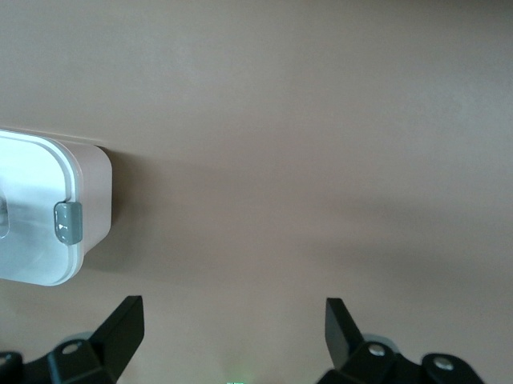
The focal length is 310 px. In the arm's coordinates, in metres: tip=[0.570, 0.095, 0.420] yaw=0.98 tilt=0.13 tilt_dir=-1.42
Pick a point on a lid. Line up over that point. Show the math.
Lid: pixel (40, 172)
Going straight down, the gripper lands at: (272, 179)
Offset right in the image ≈ -0.332 m
Offset up in the image ≈ 0.033 m
Image right, in the arm's axes = (cos(yaw), sin(yaw)) = (cos(0.98), sin(0.98)) = (0.557, 0.830)
Image up, in the arm's axes = (-sin(yaw), cos(yaw)) = (-0.830, 0.557)
Move = offset right × image right + offset up × image up = -0.332 × (0.557, 0.830) + 0.033 × (-0.830, 0.557) = (-0.212, -0.257) m
Target = tip + move = (0.570, 0.095) + (-0.212, -0.257) = (0.358, -0.162) m
Distance to move = √((-0.212)² + (-0.257)²) = 0.333 m
Lined up before moving (within 0.02 m)? 0.333 ≥ 0.02, so no
